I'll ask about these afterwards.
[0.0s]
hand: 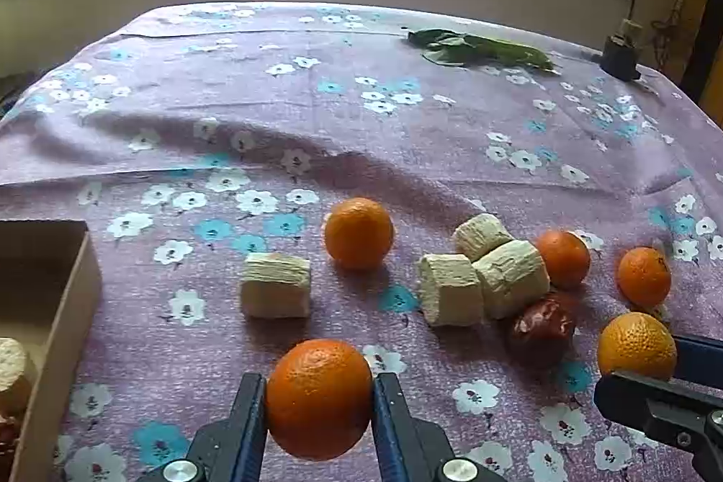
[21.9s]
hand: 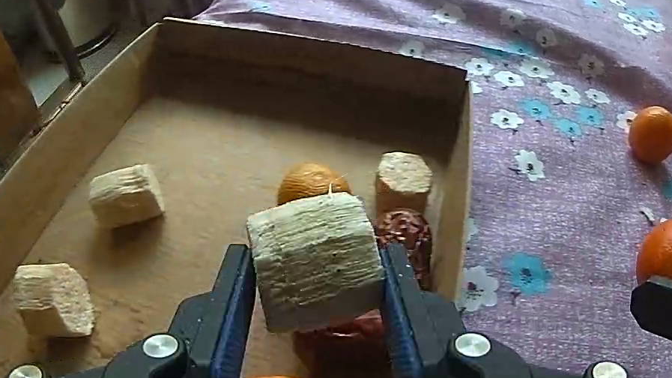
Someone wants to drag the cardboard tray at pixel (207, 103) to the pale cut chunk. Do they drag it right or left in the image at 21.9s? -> right
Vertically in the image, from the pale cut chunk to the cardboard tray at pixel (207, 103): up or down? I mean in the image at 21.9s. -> up
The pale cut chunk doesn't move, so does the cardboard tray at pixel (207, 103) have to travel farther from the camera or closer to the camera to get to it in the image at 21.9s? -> closer
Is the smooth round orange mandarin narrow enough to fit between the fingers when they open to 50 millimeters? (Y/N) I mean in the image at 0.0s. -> Y
